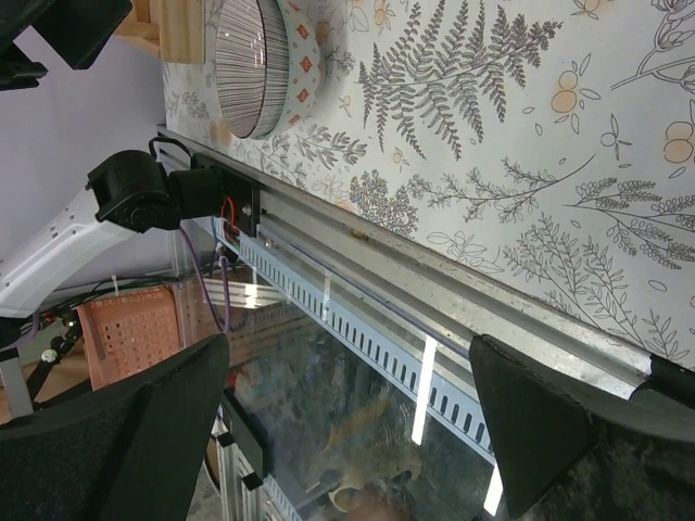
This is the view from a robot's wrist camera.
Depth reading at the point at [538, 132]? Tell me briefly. Approximately 0.230 m.
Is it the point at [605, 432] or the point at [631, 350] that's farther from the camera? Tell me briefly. The point at [631, 350], I'd say.
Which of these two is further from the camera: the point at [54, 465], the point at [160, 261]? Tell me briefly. The point at [160, 261] is farther.
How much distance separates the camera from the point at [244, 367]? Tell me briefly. It's roughly 0.664 m from the lens.
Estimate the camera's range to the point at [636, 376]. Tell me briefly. 0.209 m.
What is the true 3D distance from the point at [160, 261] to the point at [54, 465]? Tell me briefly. Just about 0.889 m.
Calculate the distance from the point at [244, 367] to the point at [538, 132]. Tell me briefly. About 0.560 m apart.
